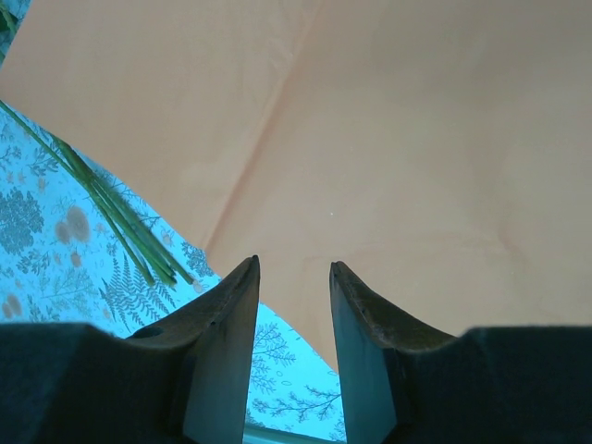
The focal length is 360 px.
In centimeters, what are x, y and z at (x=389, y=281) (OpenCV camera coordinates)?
(6.9, 4.6, 27.4)

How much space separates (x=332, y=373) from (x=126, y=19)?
368mm

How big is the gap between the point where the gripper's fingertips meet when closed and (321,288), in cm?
16.1

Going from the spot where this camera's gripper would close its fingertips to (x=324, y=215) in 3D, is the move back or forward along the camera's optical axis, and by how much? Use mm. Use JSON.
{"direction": "forward", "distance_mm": 136}

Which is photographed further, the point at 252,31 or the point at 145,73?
the point at 145,73

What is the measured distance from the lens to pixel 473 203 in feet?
0.764

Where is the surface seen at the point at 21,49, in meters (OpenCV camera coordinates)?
(-0.313, -0.194, 0.408)

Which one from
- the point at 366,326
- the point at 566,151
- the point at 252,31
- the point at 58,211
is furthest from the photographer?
the point at 58,211

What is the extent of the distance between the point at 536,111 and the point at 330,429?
313 mm

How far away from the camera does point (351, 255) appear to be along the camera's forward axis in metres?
0.284

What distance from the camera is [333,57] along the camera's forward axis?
24.9 cm

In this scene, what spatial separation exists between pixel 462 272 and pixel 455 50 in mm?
142

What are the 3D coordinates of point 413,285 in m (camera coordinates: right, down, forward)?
(0.085, 0.048, 0.266)

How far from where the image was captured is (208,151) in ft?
1.055

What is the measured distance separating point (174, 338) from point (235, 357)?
1.11 inches

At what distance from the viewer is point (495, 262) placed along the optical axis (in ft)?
0.774

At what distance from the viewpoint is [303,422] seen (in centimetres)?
35.7

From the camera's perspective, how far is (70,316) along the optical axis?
0.520m

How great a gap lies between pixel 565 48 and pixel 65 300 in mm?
610

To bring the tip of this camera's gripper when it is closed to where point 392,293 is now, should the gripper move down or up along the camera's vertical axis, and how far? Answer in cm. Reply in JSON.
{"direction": "down", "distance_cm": 3.6}

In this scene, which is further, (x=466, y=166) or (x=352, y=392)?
(x=466, y=166)

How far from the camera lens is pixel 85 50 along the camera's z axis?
0.360 meters

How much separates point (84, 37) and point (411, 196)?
0.349m

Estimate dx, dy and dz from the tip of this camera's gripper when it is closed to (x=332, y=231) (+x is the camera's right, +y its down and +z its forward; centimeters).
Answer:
(2.9, -1.0, 13.6)

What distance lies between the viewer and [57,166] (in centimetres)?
43.7

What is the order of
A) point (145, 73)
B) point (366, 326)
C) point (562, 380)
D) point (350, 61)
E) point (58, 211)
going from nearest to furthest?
point (562, 380) → point (366, 326) → point (350, 61) → point (145, 73) → point (58, 211)

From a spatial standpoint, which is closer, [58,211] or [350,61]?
[350,61]
